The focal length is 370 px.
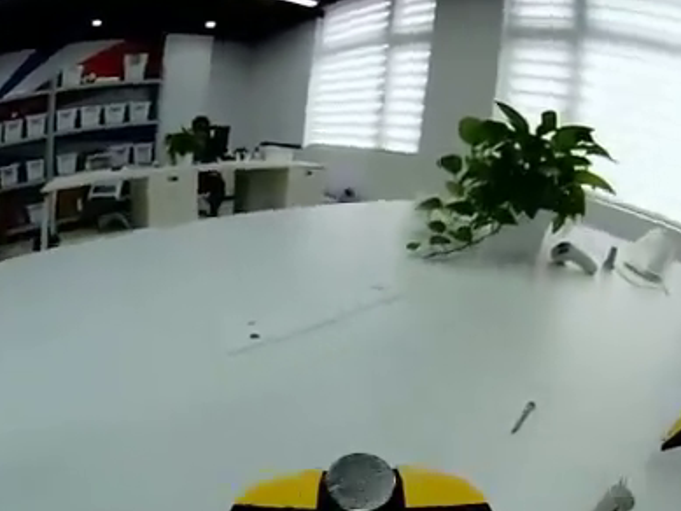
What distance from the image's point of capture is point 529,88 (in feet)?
7.095

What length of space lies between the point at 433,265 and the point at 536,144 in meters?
0.398

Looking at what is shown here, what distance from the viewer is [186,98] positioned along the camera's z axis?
14.902ft

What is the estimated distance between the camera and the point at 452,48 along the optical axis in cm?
256.6

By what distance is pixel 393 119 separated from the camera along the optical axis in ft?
10.638

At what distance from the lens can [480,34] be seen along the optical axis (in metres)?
2.350

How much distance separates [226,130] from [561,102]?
9.763 ft

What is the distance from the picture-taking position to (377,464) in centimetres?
9.3

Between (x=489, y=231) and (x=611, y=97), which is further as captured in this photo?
(x=611, y=97)

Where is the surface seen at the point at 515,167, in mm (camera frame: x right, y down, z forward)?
(371, -201, 720)

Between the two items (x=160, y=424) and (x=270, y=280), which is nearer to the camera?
(x=160, y=424)

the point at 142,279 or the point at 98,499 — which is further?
the point at 142,279

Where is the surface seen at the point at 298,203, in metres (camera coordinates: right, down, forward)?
(-0.375, -0.468, 3.296)

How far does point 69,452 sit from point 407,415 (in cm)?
28.0

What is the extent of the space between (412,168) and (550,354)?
2841mm

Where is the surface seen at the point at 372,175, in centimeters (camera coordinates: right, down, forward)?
(29.3, -75.9, 344.9)

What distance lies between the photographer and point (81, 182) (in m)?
2.239

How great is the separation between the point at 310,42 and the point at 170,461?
470.3 centimetres

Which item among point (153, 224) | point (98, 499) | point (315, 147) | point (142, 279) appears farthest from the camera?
point (315, 147)

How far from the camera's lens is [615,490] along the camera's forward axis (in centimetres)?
12.7

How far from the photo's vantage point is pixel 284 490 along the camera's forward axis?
0.275 feet

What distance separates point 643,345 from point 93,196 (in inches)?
186.63

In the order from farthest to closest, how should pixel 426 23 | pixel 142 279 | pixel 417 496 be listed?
1. pixel 426 23
2. pixel 142 279
3. pixel 417 496
